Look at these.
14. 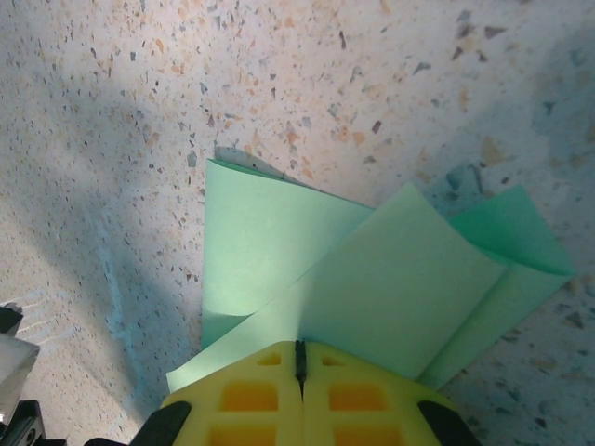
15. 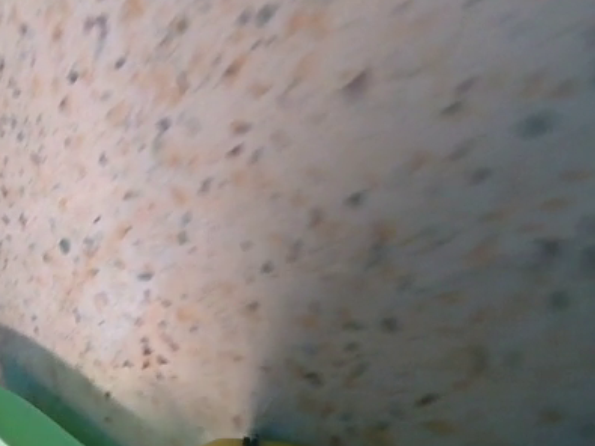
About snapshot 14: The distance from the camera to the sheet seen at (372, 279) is 7.4 centimetres.
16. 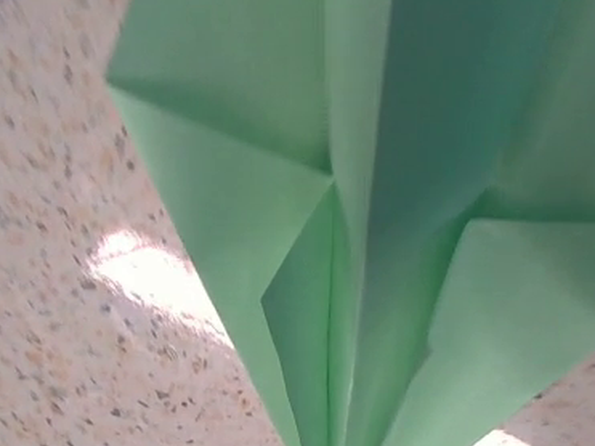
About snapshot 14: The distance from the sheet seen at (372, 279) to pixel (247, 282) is 3.8 centimetres.
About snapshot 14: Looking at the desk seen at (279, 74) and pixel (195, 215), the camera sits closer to the desk seen at (279, 74).
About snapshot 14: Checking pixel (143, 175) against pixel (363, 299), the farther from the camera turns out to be pixel (143, 175).
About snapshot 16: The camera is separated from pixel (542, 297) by 12.9 centimetres.
